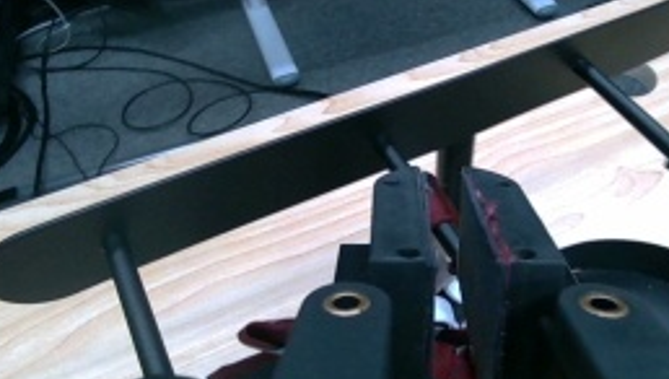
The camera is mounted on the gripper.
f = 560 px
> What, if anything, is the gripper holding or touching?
A dark rod is visible between the gripper's jaws, although it is unclear whether they are grasping it firmly.
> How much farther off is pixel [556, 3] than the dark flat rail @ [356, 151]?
Approximately 141.7 centimetres.
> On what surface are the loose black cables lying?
On the dark floor.
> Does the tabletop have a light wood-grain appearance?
Yes, it does.
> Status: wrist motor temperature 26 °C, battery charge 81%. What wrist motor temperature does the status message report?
The reported wrist motor temperature is 26 °C.
